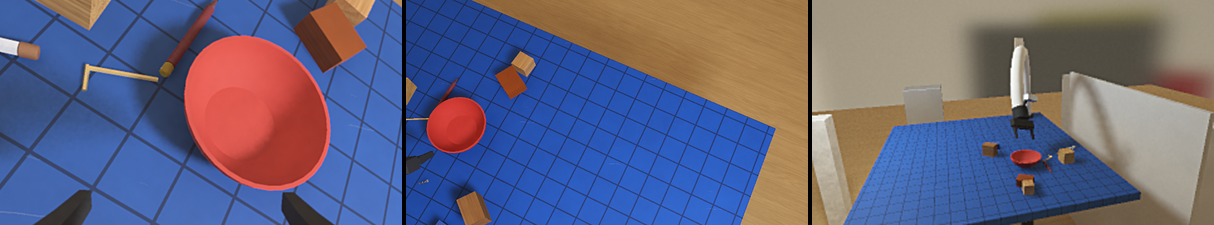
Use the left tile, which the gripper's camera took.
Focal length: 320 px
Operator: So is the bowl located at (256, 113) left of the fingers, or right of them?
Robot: Right.
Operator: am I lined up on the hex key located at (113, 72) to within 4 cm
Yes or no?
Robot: No.
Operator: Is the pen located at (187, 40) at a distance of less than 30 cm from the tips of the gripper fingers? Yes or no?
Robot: Yes.
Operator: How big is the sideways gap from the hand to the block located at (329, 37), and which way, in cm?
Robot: Right 13.3 cm.
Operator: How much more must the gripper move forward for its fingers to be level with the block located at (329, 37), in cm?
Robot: ~16.4 cm.
